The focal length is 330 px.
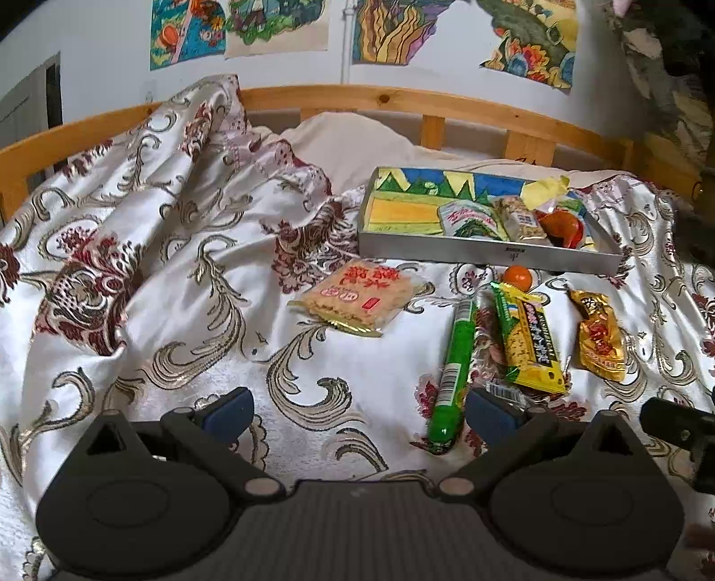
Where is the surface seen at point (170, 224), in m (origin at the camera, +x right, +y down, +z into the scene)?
(-0.238, -0.108, 0.356)

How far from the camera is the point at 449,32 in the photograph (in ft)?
1.71

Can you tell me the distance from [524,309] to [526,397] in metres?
0.08

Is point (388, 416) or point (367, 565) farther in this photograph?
point (388, 416)

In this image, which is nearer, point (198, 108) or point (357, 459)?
point (357, 459)

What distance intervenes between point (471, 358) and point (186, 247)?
0.865 feet

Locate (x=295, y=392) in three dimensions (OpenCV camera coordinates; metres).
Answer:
(-0.044, 0.055, 0.216)

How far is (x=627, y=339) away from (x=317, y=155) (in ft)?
1.80

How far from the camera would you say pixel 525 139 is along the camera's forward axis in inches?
23.16

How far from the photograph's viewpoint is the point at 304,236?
35.7 centimetres

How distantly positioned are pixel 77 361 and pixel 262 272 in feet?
0.64

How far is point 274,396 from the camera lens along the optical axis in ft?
0.67

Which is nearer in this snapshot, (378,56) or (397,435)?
(397,435)

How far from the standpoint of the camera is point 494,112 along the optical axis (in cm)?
56.6

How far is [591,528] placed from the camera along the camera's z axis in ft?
0.12

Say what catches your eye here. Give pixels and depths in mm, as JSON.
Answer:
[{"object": "shiny white blanket", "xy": [187, 313], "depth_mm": 239}, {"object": "yellow bar", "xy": [527, 339], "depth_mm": 236}, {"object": "long green stick pack", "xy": [454, 371], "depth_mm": 224}, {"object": "wooden bed rail", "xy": [402, 101], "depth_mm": 583}, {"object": "small orange", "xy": [517, 277], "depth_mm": 329}, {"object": "pale cracker pack", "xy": [357, 296], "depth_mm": 276}]

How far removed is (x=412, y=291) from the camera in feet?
1.03

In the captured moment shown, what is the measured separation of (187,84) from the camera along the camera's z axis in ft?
2.04
